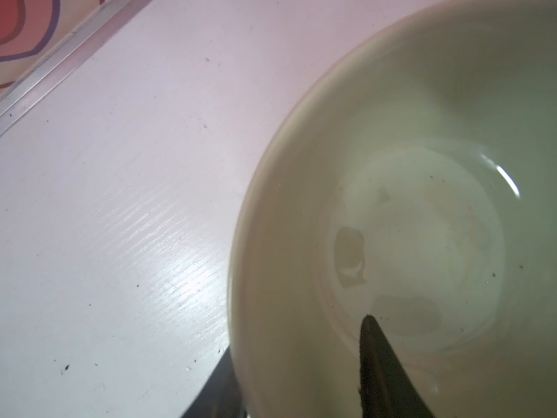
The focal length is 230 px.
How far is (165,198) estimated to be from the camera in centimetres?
14.2

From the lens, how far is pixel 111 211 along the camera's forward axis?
0.480 feet

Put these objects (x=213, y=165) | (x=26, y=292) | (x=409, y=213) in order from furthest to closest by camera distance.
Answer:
(x=26, y=292) → (x=213, y=165) → (x=409, y=213)

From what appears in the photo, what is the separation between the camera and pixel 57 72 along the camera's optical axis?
0.484ft

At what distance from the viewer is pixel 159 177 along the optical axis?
5.55 inches

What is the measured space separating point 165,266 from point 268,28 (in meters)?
0.140

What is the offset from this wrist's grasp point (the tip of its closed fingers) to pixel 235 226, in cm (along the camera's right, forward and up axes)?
(-2.9, 4.0, 4.0)

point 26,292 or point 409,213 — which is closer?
point 409,213

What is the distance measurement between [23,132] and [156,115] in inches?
3.29

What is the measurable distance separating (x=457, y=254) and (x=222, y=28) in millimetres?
168

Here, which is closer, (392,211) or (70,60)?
(392,211)

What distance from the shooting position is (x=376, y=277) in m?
0.119

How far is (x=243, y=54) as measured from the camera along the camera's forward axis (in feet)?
0.427

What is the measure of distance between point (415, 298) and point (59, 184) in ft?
0.698

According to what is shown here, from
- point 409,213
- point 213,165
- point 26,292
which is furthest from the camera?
point 26,292

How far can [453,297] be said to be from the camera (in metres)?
0.116

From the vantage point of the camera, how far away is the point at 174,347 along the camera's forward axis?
14.8cm

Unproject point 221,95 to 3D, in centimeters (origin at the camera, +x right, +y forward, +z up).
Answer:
(-3.2, 13.3, 6.0)

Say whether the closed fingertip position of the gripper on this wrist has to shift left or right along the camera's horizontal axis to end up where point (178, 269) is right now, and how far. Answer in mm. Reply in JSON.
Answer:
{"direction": "left", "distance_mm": 64}

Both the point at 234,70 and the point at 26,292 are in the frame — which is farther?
the point at 26,292

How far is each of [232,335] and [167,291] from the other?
0.089m

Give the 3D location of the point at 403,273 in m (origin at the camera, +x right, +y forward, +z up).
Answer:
(0.065, 0.117, -0.031)

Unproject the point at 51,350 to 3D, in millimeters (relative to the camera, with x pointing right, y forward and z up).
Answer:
(-143, 158, -83)

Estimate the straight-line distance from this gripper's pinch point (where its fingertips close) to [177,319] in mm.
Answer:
84

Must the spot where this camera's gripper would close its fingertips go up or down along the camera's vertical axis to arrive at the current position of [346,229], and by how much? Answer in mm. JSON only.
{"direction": "up", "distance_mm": 40}

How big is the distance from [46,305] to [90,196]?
7.1 centimetres

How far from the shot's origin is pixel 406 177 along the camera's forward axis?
0.368 ft
